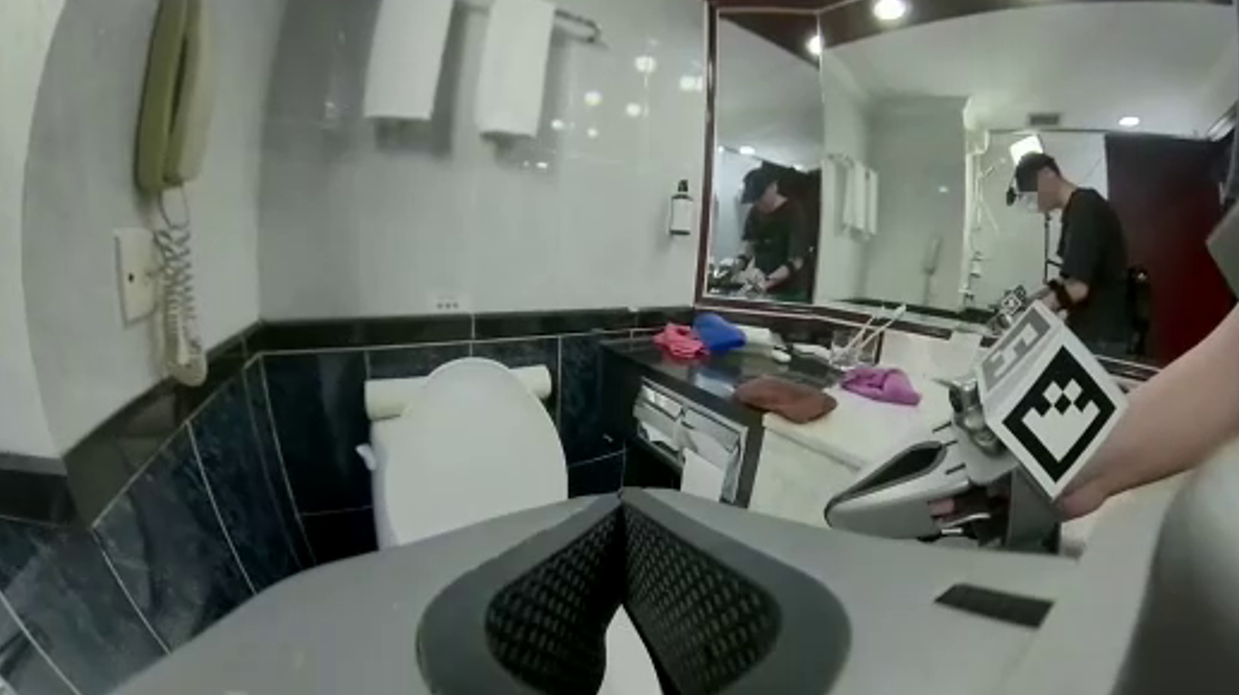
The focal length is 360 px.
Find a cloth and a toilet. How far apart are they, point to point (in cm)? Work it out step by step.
Cloth: at (801, 403), depth ≈ 55.0 cm
Toilet: at (466, 446), depth ≈ 62.0 cm
Difference across the image ≈ 59.2 cm
Depth difference = 62.0 - 55.0 = 7.0 cm
Total distance = sqrt(difference across the image^2 + depth difference^2) = sqrt(59.2^2 + 7.0^2) = 59.6 cm
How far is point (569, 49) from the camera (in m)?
0.810
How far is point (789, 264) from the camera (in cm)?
112.1
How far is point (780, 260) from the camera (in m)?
1.125
